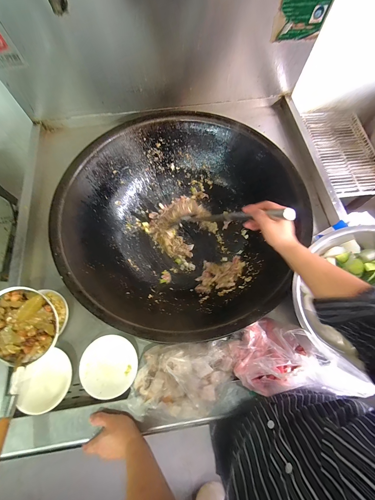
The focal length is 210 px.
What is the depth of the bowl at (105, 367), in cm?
58.7
